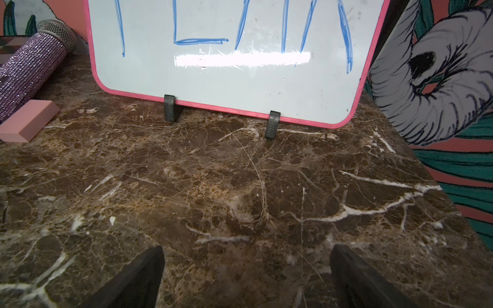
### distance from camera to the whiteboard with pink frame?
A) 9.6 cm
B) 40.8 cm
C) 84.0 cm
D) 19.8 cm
D

